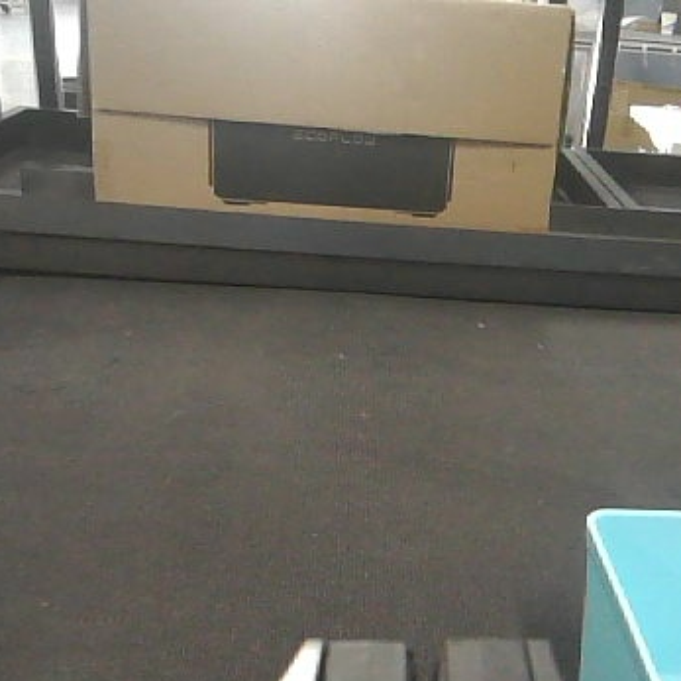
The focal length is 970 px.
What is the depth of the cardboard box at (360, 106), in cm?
93.5
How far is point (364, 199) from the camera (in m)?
0.970
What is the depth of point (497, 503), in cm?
66.6
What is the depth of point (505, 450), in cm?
73.4
